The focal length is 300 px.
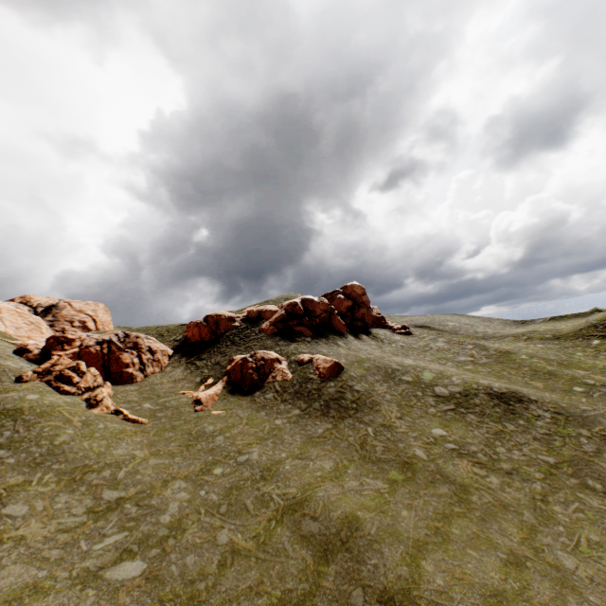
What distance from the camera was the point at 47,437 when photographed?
1944 centimetres

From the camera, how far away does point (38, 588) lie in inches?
466

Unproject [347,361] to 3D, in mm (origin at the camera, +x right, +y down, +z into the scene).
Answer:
(4714, 6234, 32438)

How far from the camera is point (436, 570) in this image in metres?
12.8

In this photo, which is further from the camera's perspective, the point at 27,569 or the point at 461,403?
the point at 461,403

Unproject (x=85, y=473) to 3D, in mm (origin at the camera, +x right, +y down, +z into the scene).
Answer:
(-12752, 10030, 17781)

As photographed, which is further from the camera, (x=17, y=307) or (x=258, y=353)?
(x=17, y=307)

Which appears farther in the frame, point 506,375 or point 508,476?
point 506,375

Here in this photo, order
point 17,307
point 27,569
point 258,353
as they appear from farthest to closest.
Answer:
1. point 17,307
2. point 258,353
3. point 27,569

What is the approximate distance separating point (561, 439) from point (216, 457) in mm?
25034

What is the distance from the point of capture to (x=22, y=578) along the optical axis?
12078 millimetres

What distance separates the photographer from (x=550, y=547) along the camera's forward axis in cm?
1438

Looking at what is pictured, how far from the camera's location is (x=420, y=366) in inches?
1297

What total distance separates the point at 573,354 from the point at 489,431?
28.2m

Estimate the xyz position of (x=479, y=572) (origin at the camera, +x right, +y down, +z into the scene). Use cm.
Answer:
(745, 1137, 1279)

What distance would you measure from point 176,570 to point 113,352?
26037mm

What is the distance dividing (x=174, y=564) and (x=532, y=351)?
48.1 m

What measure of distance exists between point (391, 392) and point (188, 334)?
2948cm

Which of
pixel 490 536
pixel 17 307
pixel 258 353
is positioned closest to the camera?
pixel 490 536

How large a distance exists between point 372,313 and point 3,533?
45.4 m

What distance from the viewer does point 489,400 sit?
88.0 ft

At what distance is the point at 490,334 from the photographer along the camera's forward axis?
59.7 m

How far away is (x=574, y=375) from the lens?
1297 inches
